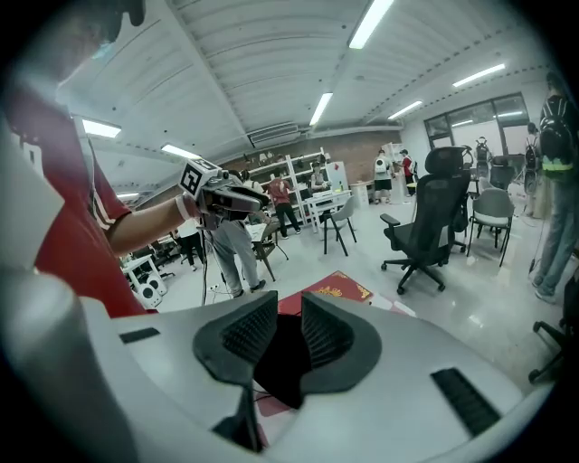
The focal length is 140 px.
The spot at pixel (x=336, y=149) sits 3.944 m from the camera.
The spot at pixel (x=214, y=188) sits 0.257 m from the camera.
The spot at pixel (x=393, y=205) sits 3.306 m from the camera.
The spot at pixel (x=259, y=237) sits 1.522 m from the camera.
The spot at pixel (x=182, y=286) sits 2.130 m from the camera.
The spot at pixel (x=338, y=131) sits 3.657 m from the camera.
